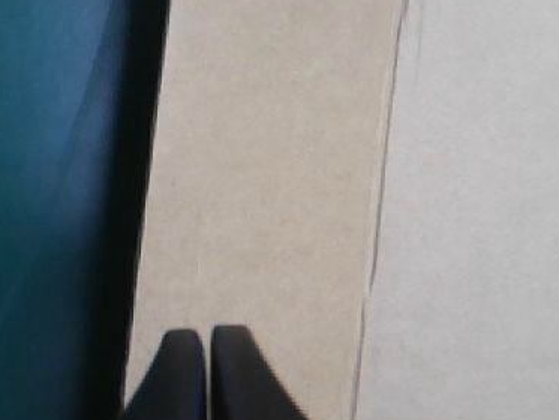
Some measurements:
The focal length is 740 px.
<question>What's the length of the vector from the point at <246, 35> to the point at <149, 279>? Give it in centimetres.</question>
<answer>Roughly 8.5 cm in a straight line.</answer>
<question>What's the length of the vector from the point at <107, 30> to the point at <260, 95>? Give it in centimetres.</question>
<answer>Roughly 5.3 cm in a straight line.</answer>
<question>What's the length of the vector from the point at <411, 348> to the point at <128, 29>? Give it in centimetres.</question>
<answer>Roughly 15.0 cm in a straight line.</answer>
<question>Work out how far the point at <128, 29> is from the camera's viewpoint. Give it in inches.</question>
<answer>I'd say 9.2 in.</answer>
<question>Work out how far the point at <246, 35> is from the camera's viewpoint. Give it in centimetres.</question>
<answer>It's about 23.7 cm away.</answer>
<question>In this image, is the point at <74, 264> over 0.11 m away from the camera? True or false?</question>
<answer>True.</answer>
